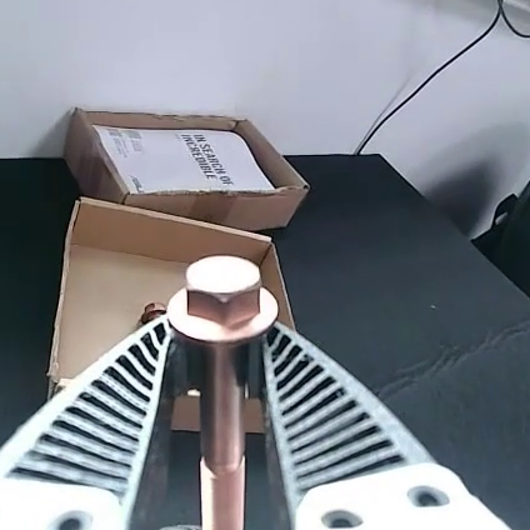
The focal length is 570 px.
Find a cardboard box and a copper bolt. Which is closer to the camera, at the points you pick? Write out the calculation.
Cardboard box: pixel (249, 210), depth ≈ 50.8 cm
Copper bolt: pixel (224, 309), depth ≈ 11.2 cm
Depths: 11.2 < 50.8
Answer: copper bolt
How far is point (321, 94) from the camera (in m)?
0.631
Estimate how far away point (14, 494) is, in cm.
7.3
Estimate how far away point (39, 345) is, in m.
0.346
